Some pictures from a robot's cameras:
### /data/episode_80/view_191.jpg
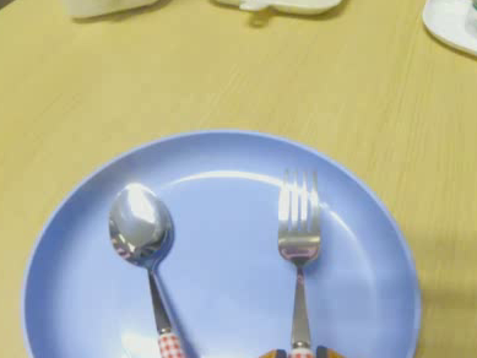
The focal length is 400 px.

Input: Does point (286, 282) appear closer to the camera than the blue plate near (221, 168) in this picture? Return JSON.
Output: {"estimate": true}
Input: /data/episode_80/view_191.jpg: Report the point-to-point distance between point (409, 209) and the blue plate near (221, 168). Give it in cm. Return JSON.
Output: {"estimate_cm": 12.4}
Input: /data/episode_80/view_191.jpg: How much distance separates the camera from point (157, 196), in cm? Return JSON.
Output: {"estimate_cm": 24.7}
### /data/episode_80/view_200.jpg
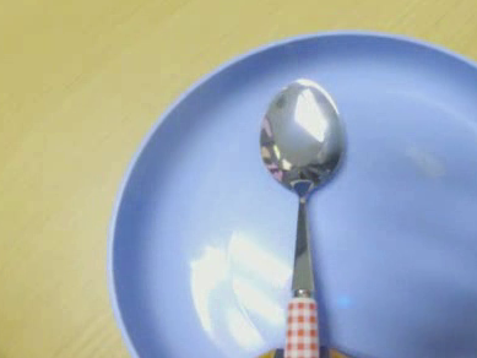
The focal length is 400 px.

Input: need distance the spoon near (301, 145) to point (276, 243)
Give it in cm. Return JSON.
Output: {"estimate_cm": 5.1}
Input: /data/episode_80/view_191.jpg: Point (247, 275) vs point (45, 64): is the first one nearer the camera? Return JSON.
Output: {"estimate": true}
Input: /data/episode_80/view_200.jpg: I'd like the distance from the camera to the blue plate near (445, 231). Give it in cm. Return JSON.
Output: {"estimate_cm": 16.2}
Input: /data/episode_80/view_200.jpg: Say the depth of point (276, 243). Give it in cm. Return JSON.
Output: {"estimate_cm": 17.4}
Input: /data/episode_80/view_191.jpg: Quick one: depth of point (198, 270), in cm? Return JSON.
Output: {"estimate_cm": 21.9}
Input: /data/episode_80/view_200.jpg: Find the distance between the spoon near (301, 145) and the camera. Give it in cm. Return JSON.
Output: {"estimate_cm": 17.6}
